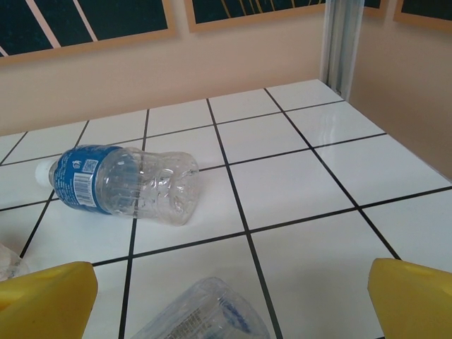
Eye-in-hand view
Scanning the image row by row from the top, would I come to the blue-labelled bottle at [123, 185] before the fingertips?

yes

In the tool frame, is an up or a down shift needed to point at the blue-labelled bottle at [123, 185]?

down

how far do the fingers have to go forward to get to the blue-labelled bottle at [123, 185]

14.4 cm

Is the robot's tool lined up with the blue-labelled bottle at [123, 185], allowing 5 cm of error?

no

